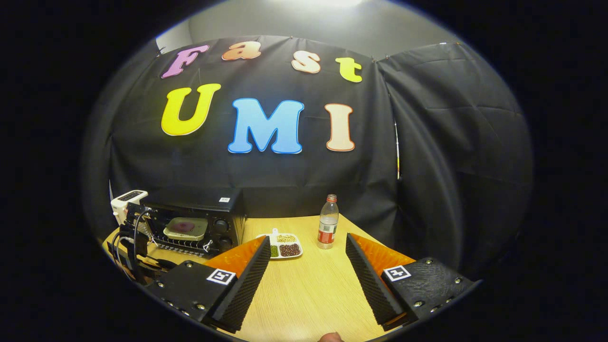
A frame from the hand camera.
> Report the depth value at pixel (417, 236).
~25.8 inches
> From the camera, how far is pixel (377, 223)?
~32.3 inches
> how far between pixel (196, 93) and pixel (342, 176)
~34.6 inches
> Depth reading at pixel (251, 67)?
~21.4 inches
